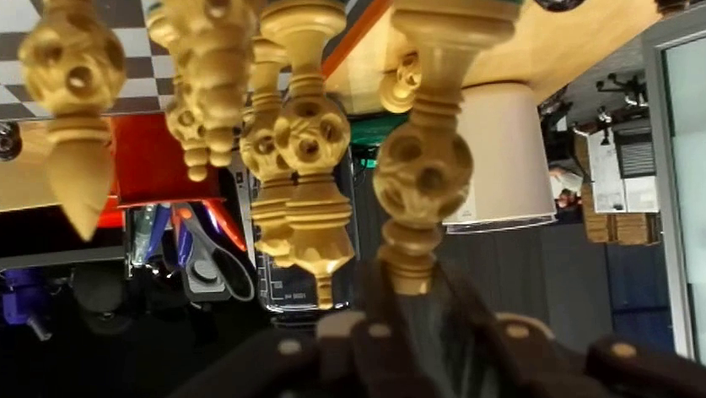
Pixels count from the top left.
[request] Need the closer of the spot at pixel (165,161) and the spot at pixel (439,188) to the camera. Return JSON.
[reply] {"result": "spot at pixel (439,188)"}
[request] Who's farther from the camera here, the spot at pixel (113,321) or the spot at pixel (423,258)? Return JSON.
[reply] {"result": "spot at pixel (113,321)"}
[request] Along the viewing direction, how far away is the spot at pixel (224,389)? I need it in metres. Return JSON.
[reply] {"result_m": 0.101}
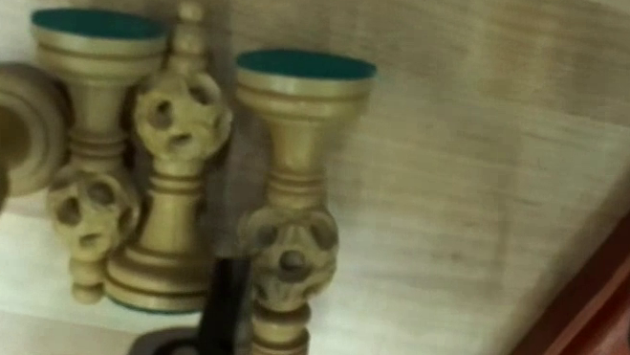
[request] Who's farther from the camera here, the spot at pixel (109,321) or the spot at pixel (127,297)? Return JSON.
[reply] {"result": "spot at pixel (109,321)"}
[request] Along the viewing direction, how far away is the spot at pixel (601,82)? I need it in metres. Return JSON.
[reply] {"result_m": 0.174}
